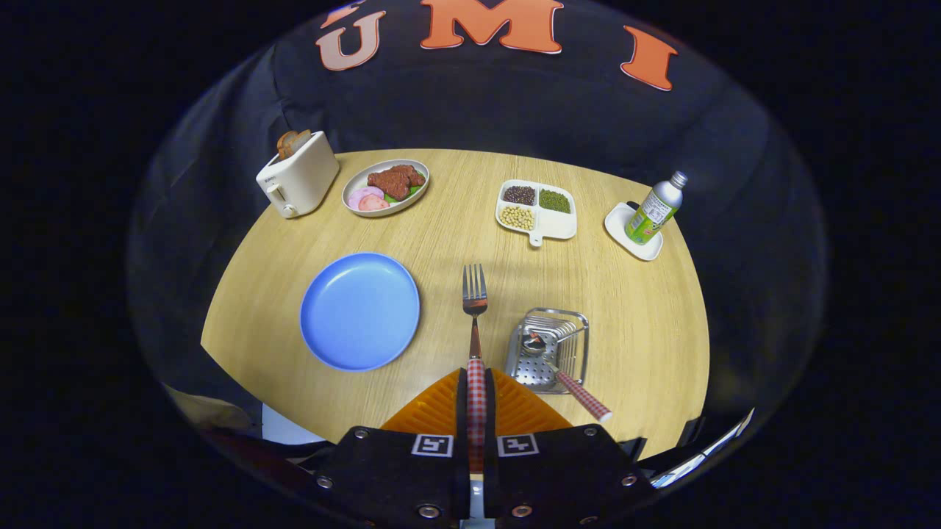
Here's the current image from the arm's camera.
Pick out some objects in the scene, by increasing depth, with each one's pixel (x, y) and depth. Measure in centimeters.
1. green bottle: [664, 200], 27.7 cm
2. metal wire basket: [564, 333], 30.6 cm
3. blue plate: [359, 313], 32.4 cm
4. white toaster: [296, 184], 36.2 cm
5. white divided tray: [551, 224], 39.7 cm
6. plate of food: [538, 210], 40.9 cm
7. small white tray: [615, 222], 41.3 cm
8. plate of food: [385, 188], 44.3 cm

